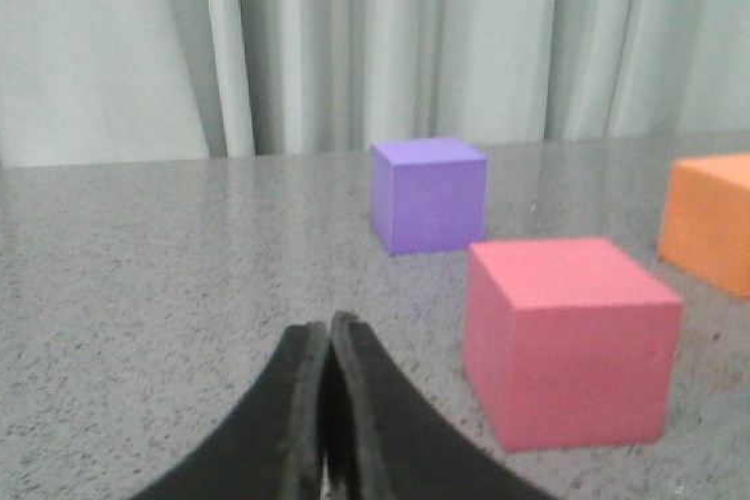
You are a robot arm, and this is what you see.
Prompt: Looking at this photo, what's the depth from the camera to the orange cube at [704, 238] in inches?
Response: 14.5 inches

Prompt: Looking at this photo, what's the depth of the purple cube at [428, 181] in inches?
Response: 15.8 inches

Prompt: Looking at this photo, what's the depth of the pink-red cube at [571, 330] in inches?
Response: 9.0 inches

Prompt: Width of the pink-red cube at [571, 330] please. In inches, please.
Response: 3.3 inches

